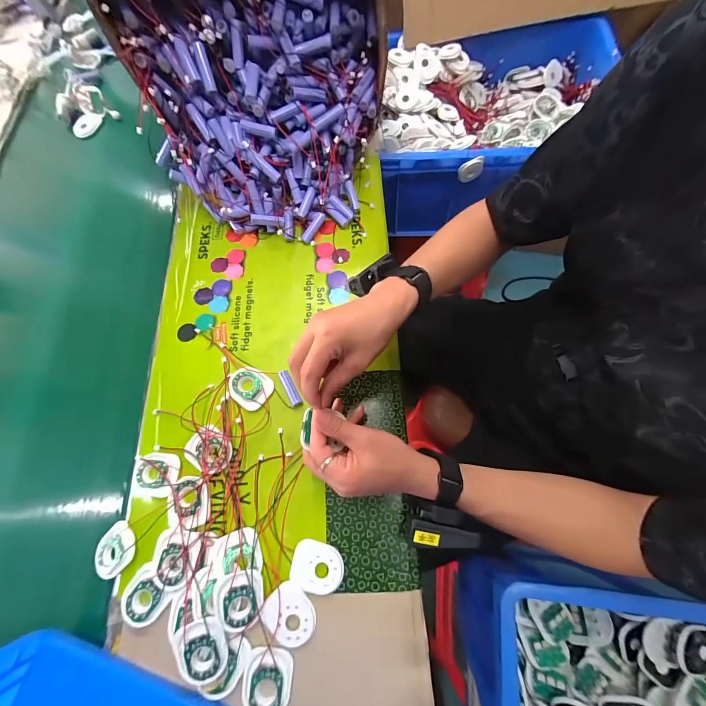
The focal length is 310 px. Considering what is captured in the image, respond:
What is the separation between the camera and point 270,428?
39.8 cm

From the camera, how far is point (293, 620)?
0.34m

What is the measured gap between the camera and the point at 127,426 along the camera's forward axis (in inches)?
36.27

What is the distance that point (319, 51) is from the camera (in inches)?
16.47

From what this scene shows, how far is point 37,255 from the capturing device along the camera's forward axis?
802 millimetres

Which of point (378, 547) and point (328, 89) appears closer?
point (378, 547)

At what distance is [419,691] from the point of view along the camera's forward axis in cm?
31.4

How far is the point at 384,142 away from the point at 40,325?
0.95 metres

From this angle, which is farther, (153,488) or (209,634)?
(153,488)

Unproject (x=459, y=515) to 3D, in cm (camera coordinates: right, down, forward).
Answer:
(10.9, 16.5, 31.7)

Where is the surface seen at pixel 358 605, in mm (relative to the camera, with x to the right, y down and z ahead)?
(6, 276, 341)

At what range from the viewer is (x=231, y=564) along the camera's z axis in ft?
1.11

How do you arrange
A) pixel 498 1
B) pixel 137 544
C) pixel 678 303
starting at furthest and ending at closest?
pixel 498 1, pixel 137 544, pixel 678 303

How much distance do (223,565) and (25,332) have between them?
0.85 meters

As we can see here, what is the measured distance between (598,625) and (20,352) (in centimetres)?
124.7

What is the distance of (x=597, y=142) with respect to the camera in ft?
0.86

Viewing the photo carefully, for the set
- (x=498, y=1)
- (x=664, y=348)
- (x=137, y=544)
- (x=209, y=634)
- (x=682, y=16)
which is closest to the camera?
(x=682, y=16)

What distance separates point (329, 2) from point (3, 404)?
3.498 feet

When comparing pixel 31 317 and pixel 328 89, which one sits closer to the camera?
pixel 328 89

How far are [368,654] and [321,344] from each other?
0.33 metres

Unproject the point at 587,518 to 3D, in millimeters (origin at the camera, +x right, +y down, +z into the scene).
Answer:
(229, 161, 305)

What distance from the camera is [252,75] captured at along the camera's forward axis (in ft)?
1.39

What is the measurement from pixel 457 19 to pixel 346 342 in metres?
1.02
